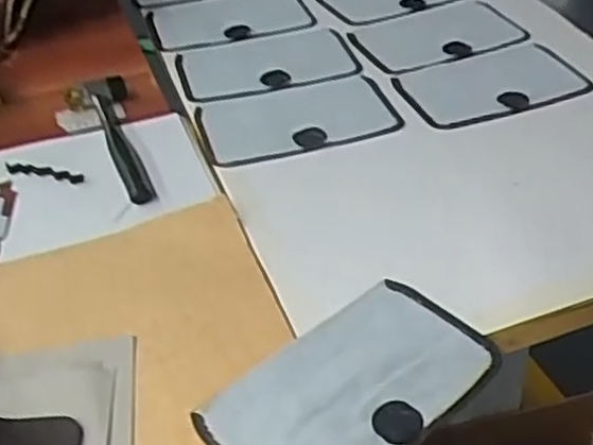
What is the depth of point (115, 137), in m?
0.821
